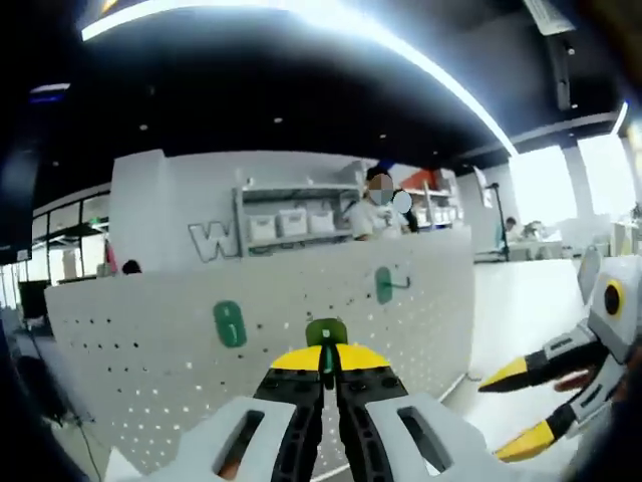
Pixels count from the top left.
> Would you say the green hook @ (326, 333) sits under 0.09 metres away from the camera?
No.
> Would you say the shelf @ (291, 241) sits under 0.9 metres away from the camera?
No.
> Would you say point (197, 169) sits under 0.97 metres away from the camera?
No.
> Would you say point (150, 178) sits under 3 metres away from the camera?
Yes.
